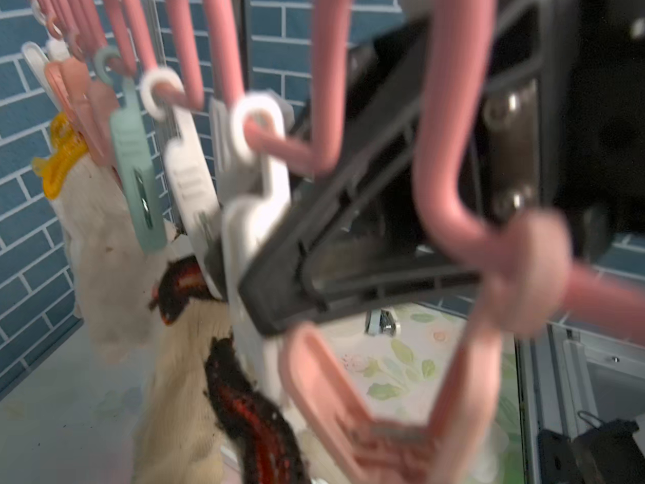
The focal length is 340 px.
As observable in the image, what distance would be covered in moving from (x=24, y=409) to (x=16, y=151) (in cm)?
34.0

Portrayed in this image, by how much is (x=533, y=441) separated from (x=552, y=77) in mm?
547

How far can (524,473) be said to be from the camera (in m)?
0.459

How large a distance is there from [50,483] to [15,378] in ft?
0.688

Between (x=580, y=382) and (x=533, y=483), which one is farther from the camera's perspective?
(x=580, y=382)

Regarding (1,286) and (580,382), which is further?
(580,382)

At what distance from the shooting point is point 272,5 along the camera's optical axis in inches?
21.13

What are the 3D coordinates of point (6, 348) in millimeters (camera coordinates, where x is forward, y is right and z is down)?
(457, -486, 151)

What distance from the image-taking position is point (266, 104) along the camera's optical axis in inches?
3.00

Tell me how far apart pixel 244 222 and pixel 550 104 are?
69 mm

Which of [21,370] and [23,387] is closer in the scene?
[23,387]

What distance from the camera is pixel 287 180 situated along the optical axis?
78 mm

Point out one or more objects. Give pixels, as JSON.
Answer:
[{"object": "clipped glove", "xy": [108, 242]}]

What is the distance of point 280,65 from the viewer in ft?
1.885

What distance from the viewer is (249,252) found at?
2.96 inches

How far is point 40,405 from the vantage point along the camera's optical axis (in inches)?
16.85

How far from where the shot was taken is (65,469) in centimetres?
37.3

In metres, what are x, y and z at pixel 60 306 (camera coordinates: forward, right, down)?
(0.538, -0.458, 0.105)
